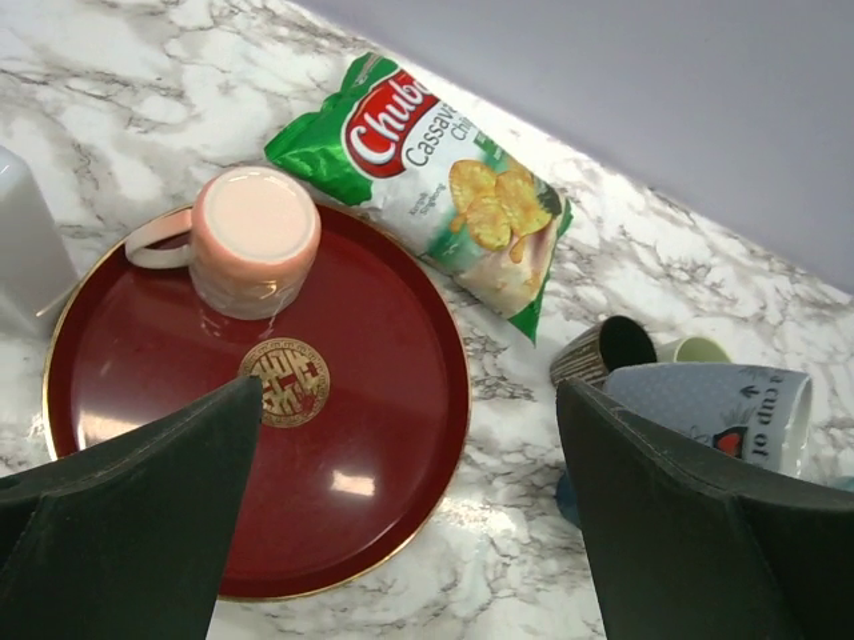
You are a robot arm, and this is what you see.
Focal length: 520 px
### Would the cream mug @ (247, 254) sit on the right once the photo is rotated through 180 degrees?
yes

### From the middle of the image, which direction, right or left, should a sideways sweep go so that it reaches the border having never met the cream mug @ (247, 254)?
right

